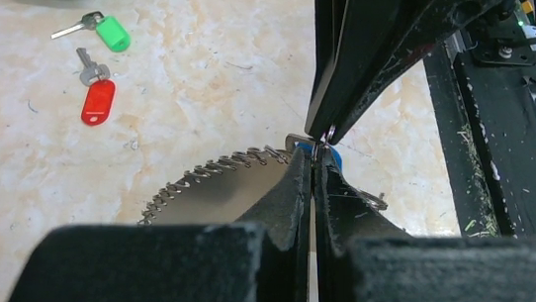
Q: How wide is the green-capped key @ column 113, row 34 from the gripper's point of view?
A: 2.3cm.
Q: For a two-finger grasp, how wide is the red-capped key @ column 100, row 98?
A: 2.4cm.
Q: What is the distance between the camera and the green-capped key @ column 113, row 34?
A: 38.2cm.
